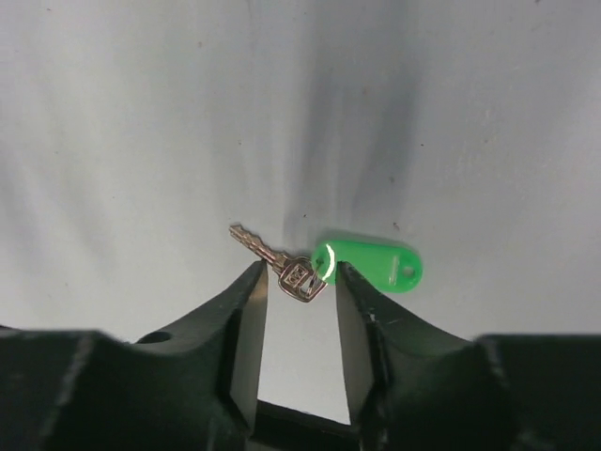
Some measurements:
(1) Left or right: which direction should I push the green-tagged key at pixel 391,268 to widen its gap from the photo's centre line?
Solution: Right
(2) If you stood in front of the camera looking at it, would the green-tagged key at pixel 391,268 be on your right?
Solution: No
